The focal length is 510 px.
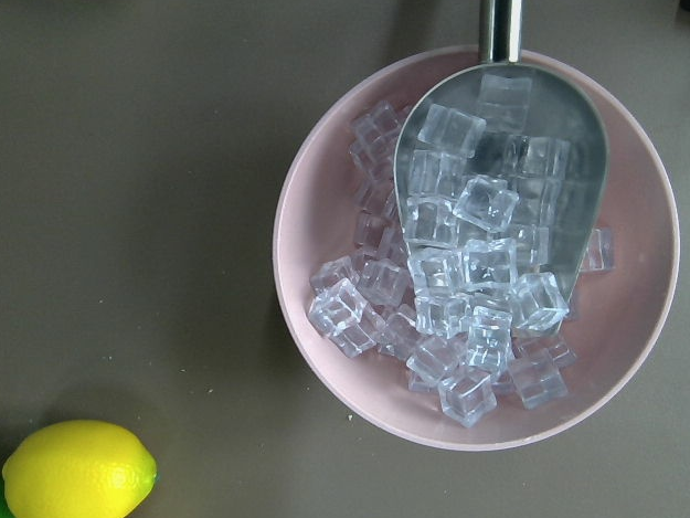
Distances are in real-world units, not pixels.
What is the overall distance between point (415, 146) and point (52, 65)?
10.43 inches

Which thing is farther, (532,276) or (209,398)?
(209,398)

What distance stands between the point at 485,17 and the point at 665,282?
160 millimetres

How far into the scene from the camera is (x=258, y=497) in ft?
1.193

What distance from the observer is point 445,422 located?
0.281 metres

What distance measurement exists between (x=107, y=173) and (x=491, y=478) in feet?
1.124

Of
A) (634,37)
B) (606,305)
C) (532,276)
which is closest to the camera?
(532,276)

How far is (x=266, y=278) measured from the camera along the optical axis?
35.5 cm

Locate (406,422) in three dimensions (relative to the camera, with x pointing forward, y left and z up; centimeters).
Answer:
(27.5, -3.3, -8.8)

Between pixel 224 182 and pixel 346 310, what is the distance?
0.135m

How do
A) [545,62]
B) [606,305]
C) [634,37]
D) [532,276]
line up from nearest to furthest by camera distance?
[545,62] → [532,276] → [606,305] → [634,37]

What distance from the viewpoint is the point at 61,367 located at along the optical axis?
0.361 meters

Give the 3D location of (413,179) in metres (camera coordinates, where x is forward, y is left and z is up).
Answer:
(0.262, -0.035, 0.041)

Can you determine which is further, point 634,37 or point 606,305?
point 634,37

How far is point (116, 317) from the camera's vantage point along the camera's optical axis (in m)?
0.359

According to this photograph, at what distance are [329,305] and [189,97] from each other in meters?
0.180

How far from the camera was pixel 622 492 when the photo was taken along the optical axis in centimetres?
35.8

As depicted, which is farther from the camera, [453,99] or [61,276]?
[61,276]

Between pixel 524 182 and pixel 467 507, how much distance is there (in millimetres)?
238

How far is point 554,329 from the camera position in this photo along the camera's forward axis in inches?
10.49

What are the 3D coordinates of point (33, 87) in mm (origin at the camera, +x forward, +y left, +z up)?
(351, 214, 118)

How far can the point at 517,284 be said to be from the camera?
261mm

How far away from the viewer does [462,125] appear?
254 millimetres
